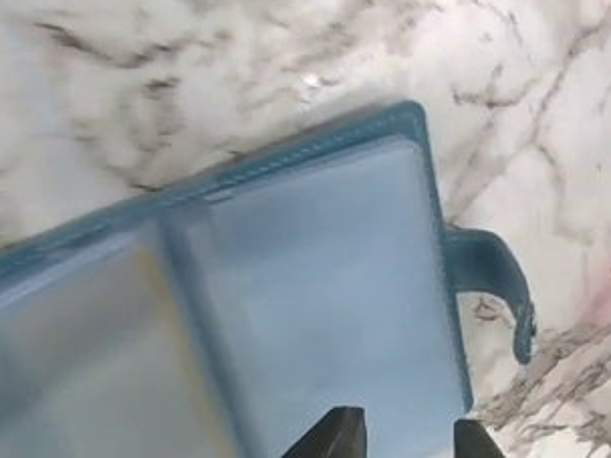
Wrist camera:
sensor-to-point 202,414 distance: 196 mm
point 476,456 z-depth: 113 mm
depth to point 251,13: 194 mm
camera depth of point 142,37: 182 mm
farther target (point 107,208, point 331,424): Point 107,208
